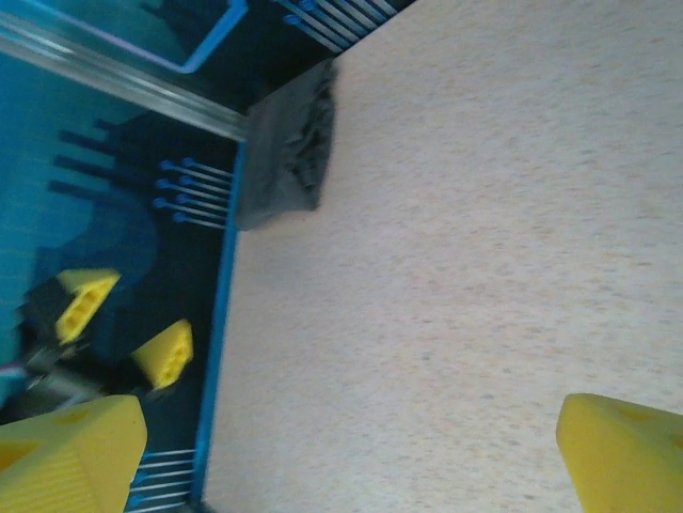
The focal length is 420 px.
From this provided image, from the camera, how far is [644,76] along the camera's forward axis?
11.58 inches

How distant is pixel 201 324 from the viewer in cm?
80.5

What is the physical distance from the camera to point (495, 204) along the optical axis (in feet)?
1.21

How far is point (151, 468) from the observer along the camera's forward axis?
728mm

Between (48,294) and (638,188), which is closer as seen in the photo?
(638,188)

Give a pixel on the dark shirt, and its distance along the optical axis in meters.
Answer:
[288,150], 0.579 meters

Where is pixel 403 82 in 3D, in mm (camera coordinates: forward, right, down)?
(492, 72, -210)

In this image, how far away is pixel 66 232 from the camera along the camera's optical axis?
0.67 m

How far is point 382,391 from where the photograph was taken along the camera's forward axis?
432 mm

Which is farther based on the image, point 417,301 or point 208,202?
point 208,202

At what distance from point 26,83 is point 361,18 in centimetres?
53.0

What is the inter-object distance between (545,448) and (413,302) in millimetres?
171

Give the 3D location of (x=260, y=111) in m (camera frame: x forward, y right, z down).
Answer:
(0.708, -0.140, -0.253)

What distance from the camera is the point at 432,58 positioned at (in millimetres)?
463

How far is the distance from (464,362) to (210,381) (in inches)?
21.63

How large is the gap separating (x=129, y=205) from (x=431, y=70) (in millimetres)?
561

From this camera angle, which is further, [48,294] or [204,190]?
[204,190]

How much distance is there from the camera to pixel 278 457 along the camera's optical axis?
55.1 cm
